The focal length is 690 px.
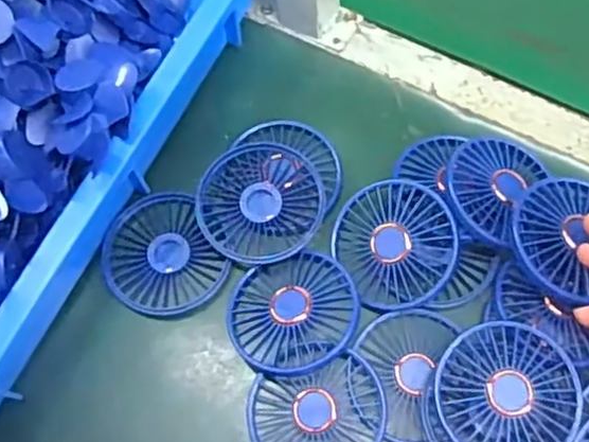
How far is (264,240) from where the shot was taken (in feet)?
1.573

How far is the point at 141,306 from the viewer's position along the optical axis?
475mm

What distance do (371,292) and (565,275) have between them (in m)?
0.125

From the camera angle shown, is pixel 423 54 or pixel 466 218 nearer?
pixel 466 218

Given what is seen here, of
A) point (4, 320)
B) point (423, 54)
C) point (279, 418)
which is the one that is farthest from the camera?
point (423, 54)

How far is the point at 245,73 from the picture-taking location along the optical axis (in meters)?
0.543

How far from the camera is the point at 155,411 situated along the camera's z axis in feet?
1.502

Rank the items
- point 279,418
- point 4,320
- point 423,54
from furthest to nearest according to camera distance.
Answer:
point 423,54, point 279,418, point 4,320

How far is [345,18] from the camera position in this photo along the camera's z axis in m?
0.550

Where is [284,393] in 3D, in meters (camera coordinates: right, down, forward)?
(-0.006, 0.112, 0.452)

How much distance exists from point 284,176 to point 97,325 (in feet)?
0.536

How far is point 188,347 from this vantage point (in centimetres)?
46.6

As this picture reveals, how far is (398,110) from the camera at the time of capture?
0.526m

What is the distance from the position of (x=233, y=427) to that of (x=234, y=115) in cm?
23.1

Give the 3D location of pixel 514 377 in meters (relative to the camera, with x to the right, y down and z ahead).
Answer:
(0.133, 0.094, 0.413)

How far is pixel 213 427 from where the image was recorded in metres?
0.450

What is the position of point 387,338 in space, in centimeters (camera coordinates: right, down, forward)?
(6.3, 8.0, 46.7)

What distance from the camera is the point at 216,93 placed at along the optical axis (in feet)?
1.765

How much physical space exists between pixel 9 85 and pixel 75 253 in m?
0.123

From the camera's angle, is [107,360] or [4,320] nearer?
[4,320]

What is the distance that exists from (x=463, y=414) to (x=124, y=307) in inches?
9.22

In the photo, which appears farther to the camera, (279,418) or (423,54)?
(423,54)

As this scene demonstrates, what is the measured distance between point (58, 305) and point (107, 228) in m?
0.062
